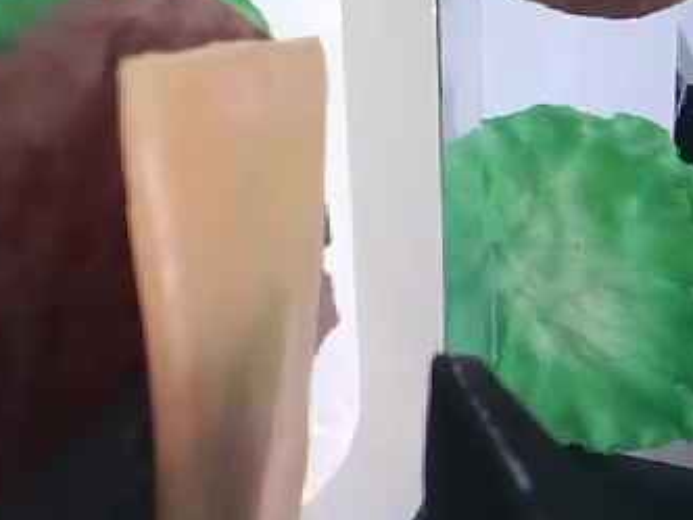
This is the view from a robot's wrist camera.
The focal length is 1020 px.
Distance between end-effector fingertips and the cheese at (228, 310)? 1.5 cm
